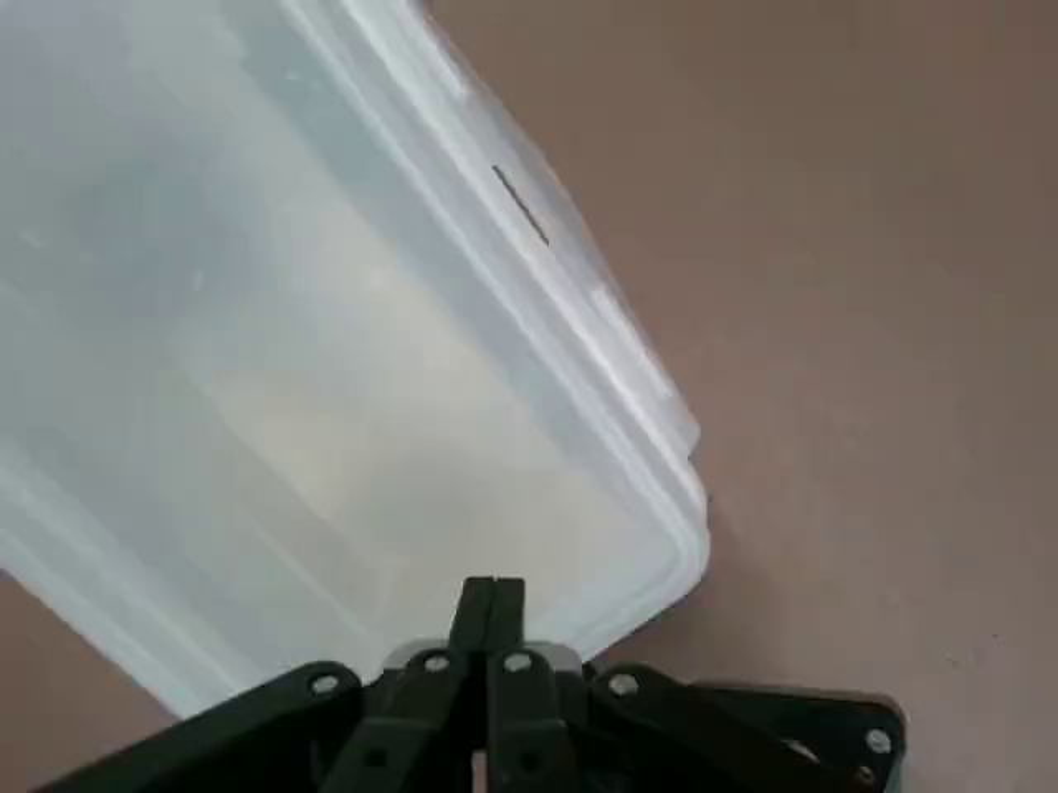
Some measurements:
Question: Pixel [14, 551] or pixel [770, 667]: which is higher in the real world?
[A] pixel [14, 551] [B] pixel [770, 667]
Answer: A

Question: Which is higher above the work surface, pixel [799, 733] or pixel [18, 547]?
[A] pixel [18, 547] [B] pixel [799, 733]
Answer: B

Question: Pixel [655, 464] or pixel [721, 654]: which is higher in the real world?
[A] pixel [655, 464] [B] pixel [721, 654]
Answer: A

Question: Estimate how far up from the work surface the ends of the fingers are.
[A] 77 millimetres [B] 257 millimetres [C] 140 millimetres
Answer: C

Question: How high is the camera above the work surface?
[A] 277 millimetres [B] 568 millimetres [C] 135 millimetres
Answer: A

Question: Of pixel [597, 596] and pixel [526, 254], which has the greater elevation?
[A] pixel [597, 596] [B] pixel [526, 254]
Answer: B

